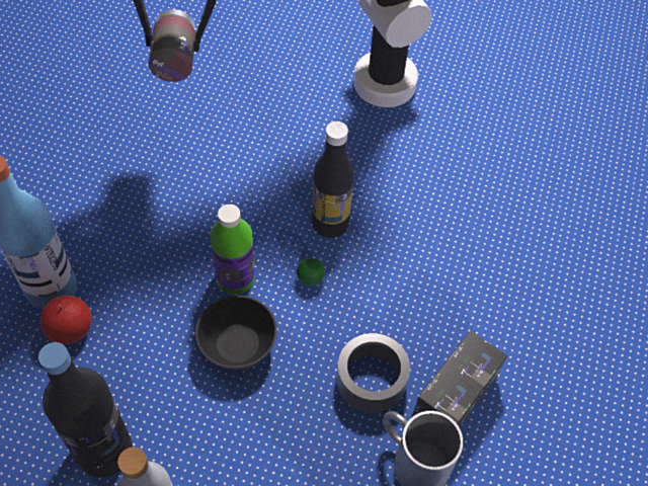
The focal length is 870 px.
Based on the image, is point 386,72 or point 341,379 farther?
point 386,72

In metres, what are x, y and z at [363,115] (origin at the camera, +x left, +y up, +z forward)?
(-0.070, 0.223, 1.519)

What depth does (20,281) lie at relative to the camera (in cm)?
124.0

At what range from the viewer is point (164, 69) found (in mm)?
1216

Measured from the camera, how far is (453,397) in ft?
3.81

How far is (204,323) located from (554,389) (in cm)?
51.7

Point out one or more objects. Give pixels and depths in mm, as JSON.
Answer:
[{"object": "jar", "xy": [172, 47], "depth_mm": 1198}, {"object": "bowl", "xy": [236, 332], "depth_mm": 1282}, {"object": "bottle", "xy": [83, 412], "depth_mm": 1001}]

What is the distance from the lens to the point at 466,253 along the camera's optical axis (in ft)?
4.51

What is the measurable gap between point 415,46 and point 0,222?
2.743 ft

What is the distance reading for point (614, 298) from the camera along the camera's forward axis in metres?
1.34

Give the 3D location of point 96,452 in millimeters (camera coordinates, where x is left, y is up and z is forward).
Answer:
(282, -260, 1087)

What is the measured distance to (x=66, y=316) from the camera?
1222 mm

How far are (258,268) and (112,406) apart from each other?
36.4 cm

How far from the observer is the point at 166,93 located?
5.021ft

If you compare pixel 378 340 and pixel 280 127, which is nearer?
pixel 378 340

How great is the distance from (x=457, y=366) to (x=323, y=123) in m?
0.53

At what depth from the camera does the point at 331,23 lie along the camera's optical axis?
163.8 cm

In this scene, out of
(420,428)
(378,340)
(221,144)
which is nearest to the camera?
(420,428)
